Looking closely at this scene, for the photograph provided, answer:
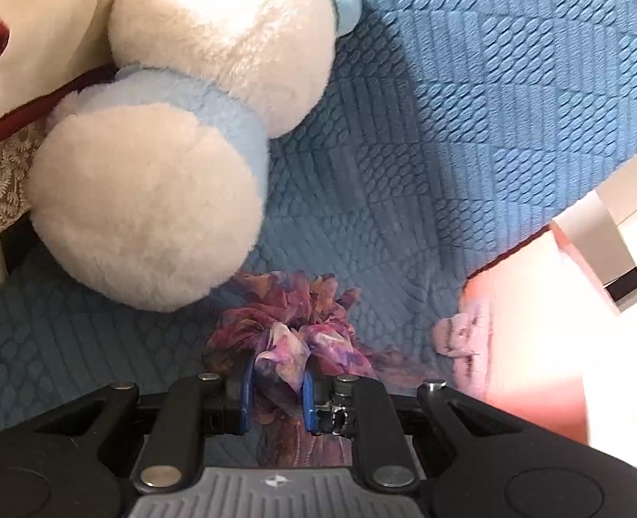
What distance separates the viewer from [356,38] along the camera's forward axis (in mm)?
272

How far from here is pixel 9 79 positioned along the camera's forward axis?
0.352ft

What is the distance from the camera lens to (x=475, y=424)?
0.08 metres

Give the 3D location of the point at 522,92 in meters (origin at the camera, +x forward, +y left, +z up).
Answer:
(0.270, -0.169, 0.134)

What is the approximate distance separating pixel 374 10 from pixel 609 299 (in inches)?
19.52

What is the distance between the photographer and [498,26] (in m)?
0.24

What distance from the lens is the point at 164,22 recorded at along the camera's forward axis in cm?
14.4

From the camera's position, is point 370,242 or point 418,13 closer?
point 418,13

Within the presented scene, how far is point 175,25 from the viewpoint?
0.474 ft

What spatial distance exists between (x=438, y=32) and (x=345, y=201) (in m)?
0.17

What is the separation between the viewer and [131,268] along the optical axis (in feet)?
0.46

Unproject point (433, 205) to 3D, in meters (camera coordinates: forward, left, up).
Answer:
(0.374, -0.113, 0.053)

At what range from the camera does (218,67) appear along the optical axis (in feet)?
0.51

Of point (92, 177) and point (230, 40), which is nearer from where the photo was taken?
point (92, 177)

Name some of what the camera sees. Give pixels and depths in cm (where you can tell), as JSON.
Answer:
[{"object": "blue quilted cover", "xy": [463, 121], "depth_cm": 30.9}, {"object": "purple ribbon bow", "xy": [295, 324]}]

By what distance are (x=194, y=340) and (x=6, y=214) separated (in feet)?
0.42

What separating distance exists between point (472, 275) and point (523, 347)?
0.12 metres
